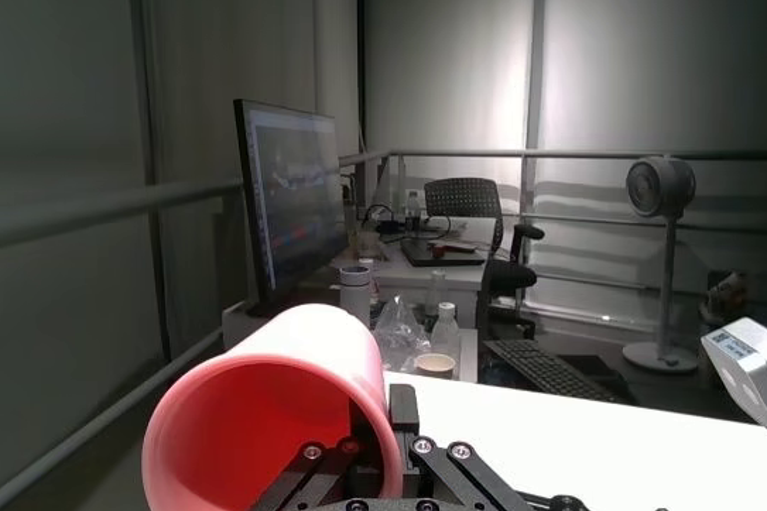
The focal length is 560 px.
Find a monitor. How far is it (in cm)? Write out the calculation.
Location: (290, 150)
Edge pixels: (283, 108), (304, 278)
Apparent size = √((304 − 283)² + (278 − 108)²) = 171 px
True size ≈ 37.1 cm
Distance = focal length × true size / apparent size = 560 × 37.1 / 171 = 121.5 cm
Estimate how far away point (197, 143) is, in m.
1.463
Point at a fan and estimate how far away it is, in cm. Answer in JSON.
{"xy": [660, 182], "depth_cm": 240.7}
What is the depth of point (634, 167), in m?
2.608
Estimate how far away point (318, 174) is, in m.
1.452
